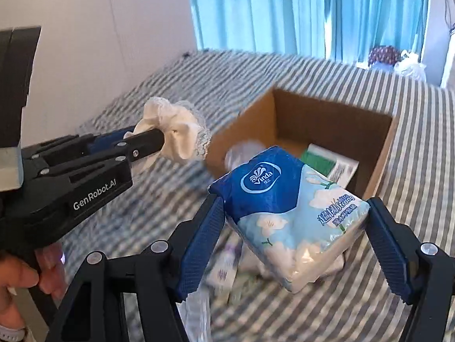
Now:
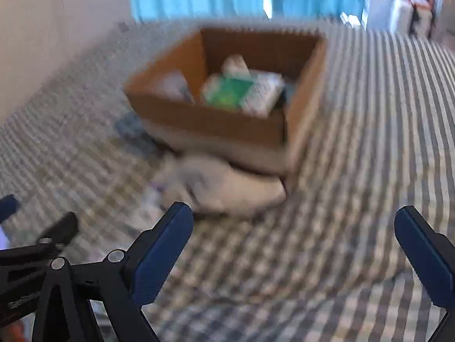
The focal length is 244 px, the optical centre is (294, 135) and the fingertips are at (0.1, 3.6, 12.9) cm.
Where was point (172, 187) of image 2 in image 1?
[246, 250]
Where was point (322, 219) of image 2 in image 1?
[370, 289]
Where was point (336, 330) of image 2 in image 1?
out of view
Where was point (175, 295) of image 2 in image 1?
[242, 339]
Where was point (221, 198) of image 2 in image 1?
[291, 267]
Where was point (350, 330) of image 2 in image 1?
out of view
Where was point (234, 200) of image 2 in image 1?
[302, 266]
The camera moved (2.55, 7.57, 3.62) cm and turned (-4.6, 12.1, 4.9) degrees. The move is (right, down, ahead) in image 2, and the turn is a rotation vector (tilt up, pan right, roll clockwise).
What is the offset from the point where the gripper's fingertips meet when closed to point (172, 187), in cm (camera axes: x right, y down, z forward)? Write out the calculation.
Same point in image 1: (246, 250)
Lens distortion: too large to triangulate
Estimated depth ≈ 22.4 cm
Right of the camera ≈ -12.6 cm
Down from the camera ≈ 5.3 cm
Offset = (right, down, depth) - fingertips = (-12.6, 5.3, 22.4) - (0.1, 3.6, 12.9) = (-12.7, 1.7, 9.5) cm
Between the fingers? no
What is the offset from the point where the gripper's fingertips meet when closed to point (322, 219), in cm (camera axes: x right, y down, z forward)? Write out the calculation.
Same point in image 1: (370, 289)
Lens distortion: too large to triangulate
Estimated depth ≈ 24.8 cm
Right of the camera ≈ 3.0 cm
Down from the camera ≈ 9.0 cm
Offset = (right, down, depth) - fingertips = (3.0, 9.0, 24.8) - (0.1, 3.6, 12.9) = (2.9, 5.4, 11.9) cm
Between the fingers? no
